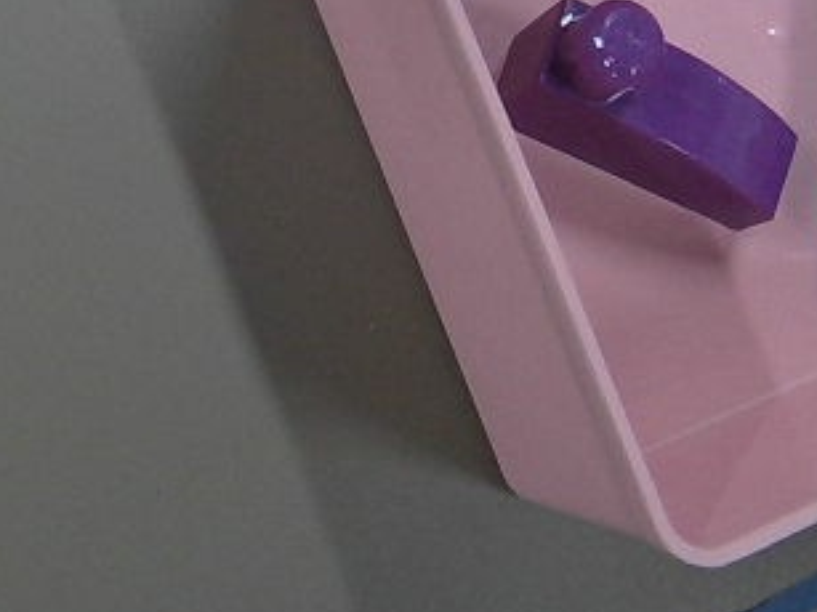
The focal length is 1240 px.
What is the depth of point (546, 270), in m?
0.293
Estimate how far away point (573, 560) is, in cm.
38.8
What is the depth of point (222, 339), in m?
0.378
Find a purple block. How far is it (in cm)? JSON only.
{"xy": [594, 86], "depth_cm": 36.1}
